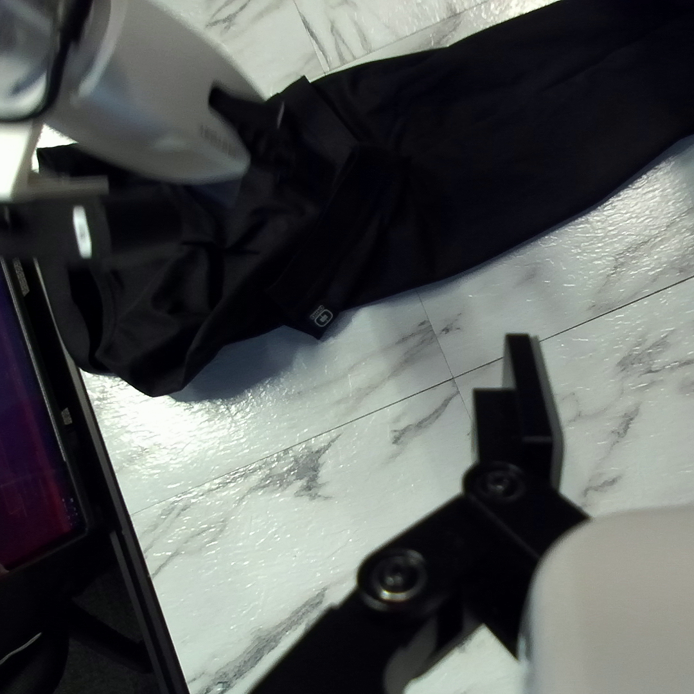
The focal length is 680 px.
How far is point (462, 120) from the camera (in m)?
0.600
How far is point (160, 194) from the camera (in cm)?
31.2
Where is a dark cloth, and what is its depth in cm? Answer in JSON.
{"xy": [436, 153], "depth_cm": 59.3}
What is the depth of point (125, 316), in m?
0.576
